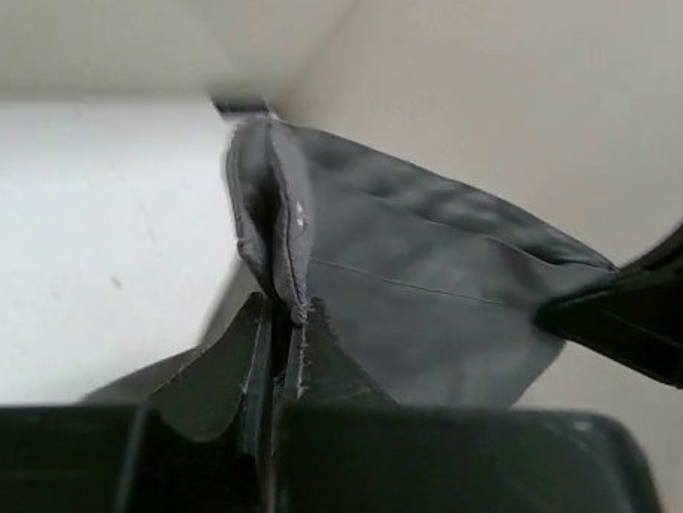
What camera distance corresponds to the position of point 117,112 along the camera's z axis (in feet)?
2.060

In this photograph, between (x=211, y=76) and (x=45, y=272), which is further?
(x=211, y=76)

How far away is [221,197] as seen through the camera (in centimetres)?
65.9

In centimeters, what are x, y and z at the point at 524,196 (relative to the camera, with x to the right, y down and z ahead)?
(21.3, -7.1, 69.5)

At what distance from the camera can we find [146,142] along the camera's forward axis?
2.068 ft

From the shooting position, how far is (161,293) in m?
0.523

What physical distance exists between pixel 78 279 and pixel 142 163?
0.584 feet

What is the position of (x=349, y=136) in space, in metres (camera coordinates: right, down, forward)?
(0.011, -0.165, 0.802)

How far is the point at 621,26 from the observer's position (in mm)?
606

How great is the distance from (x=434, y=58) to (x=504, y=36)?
86 millimetres

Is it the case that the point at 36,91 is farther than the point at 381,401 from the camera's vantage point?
Yes

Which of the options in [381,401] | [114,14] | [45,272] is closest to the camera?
[381,401]

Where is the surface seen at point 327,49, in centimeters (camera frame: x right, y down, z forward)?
(-2.0, -27.8, 78.0)

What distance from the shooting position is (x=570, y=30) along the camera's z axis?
0.630m

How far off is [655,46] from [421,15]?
10.11 inches

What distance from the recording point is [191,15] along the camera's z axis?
1.992ft

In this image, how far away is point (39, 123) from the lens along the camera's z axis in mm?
546

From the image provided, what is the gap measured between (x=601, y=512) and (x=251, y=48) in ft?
2.464

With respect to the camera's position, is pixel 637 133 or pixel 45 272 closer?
pixel 45 272

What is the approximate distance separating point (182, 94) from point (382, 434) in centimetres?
74.4

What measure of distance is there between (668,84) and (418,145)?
279 millimetres

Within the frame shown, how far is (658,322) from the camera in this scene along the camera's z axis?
1.179 ft

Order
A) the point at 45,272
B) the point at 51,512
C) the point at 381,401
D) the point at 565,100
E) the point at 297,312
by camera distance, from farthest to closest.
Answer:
the point at 565,100, the point at 45,272, the point at 297,312, the point at 381,401, the point at 51,512
